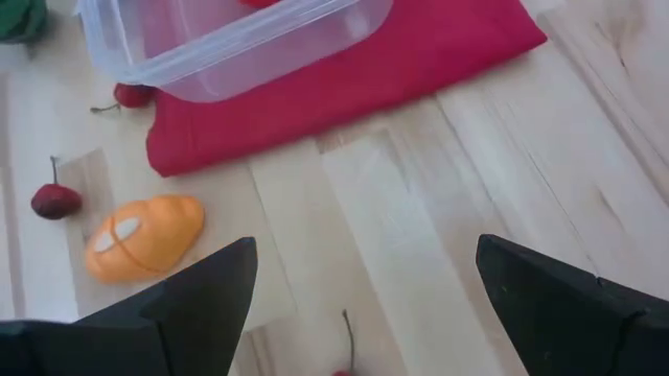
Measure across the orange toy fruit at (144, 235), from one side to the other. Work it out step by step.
Physical span: about 4.4 cm
Edge pixels: (137, 202), (153, 277)
Span in the image = sqrt((153 - 137)^2 + (277 - 202)^2) = 77 px
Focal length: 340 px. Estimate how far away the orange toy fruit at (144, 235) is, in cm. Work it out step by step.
Depth = focal length * physical span / span in the image = 340 * 4.4 / 77 = 19.4 cm
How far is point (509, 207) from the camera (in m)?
0.181
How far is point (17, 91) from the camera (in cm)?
25.6
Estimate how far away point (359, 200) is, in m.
0.195
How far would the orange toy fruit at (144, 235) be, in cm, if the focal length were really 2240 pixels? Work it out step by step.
Depth = focal length * physical span / span in the image = 2240 * 4.4 / 77 = 128.0 cm
